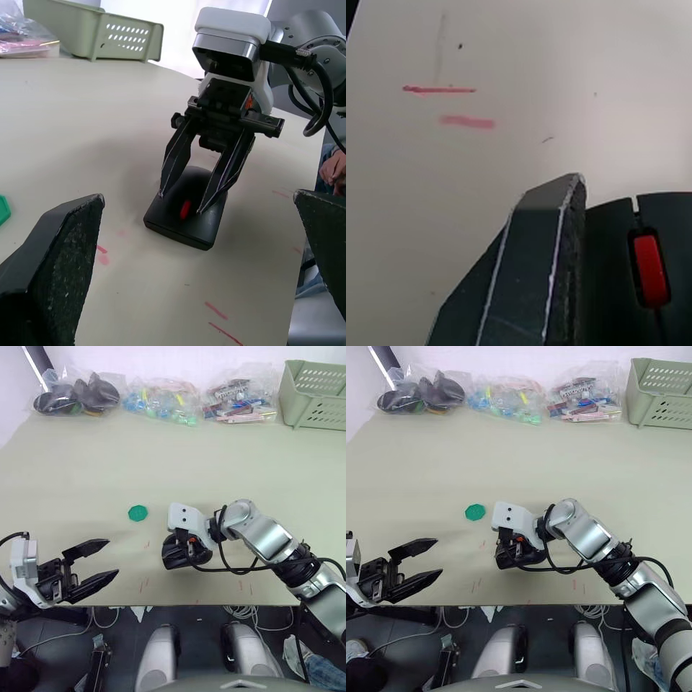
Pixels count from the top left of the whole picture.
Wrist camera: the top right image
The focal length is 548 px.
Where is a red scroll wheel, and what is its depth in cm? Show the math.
Location: (645, 266)
Opposite edges: (643, 235), (658, 309)
Apparent size = √((658 - 643)² + (309 - 235)²) = 76 px
Actual size ≈ 1.4 cm
Depth = focal length · actual size / apparent size = 548 · 1.4 / 76 = 10.1 cm
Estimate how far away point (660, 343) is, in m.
0.10
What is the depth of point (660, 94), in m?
0.15
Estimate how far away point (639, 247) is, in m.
0.10
